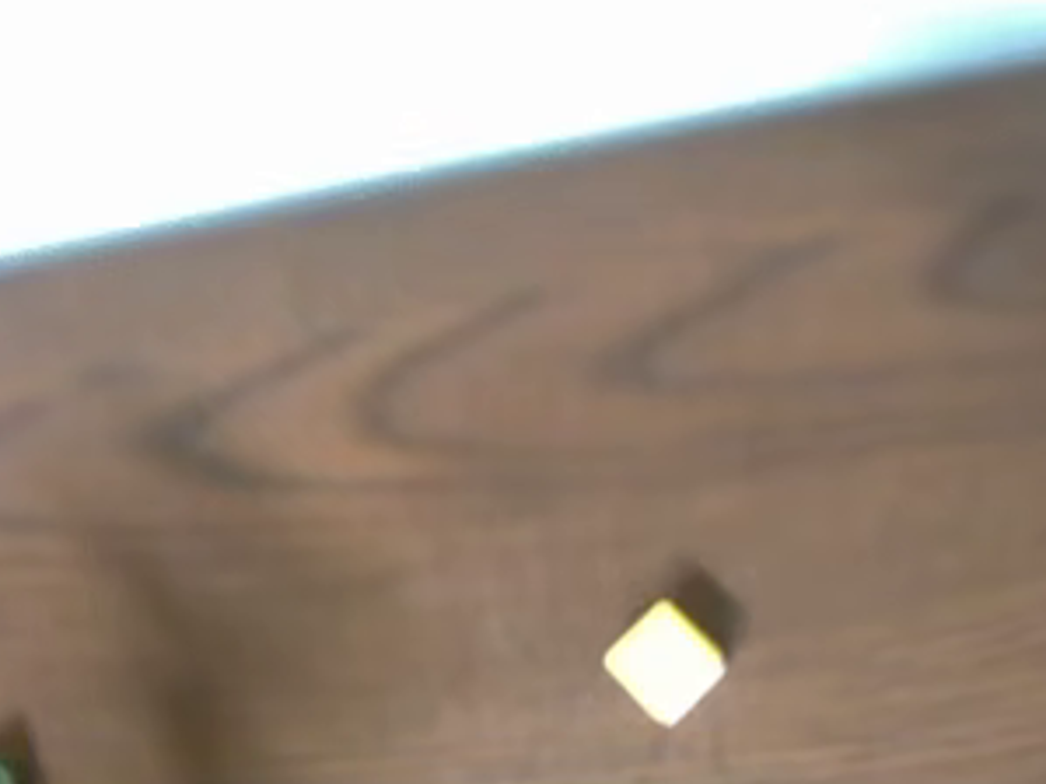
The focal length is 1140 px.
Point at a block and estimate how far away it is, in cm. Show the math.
Position in the image: (662, 659)
Opposite edges: (631, 628), (700, 697)
Apparent size = √((700 - 631)² + (697 - 628)²) = 98 px
Physical size ≈ 3.4 cm
Depth = focal length × physical size / apparent size = 1140 × 3.4 / 98 = 39.6 cm
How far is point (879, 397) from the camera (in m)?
0.44
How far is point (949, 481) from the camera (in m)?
0.43
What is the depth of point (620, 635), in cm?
43.2
